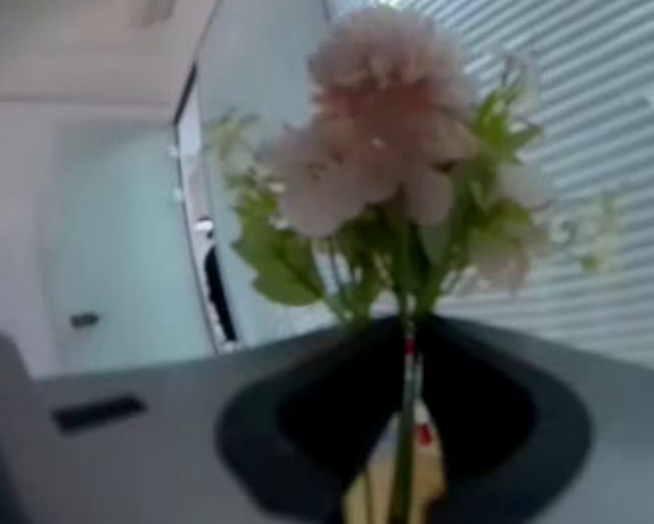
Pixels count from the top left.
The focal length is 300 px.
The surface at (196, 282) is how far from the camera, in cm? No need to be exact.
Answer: 226
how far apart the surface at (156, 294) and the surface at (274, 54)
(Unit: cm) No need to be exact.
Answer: 195
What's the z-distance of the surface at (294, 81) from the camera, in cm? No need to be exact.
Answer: 69
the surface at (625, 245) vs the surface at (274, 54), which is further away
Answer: surface at (274, 54)
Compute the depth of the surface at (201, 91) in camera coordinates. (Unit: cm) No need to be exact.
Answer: 139
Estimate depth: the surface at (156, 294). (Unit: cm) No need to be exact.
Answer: 216
